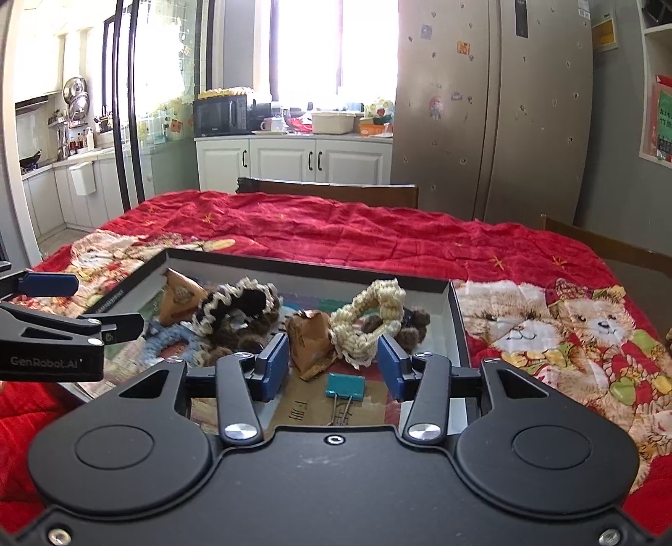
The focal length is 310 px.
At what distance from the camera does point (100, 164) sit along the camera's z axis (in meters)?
2.055

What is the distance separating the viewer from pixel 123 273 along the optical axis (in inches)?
13.89

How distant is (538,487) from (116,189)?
111.61 inches

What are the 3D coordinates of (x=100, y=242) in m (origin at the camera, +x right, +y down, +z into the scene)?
(-0.412, -0.038, 0.441)

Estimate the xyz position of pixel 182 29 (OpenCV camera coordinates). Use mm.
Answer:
(-1109, -1720, 1602)

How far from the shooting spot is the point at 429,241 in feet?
1.505

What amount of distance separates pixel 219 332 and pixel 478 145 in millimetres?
1297

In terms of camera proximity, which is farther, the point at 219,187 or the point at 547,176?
the point at 219,187

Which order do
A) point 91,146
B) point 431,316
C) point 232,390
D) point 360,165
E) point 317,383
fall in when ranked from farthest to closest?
1. point 91,146
2. point 360,165
3. point 431,316
4. point 317,383
5. point 232,390

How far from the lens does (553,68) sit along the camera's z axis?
88.7cm

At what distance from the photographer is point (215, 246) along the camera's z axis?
1.416ft

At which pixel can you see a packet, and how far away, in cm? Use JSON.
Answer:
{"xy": [310, 340], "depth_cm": 22.3}

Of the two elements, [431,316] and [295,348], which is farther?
[431,316]

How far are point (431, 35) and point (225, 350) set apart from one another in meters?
1.376

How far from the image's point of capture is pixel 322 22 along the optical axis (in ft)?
5.783

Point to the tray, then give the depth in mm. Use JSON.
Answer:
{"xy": [455, 328], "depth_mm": 239}

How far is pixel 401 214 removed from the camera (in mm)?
546

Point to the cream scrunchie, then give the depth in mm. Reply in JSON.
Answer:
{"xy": [374, 322], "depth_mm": 232}

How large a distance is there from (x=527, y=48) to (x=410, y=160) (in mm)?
776

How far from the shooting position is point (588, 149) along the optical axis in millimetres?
1039
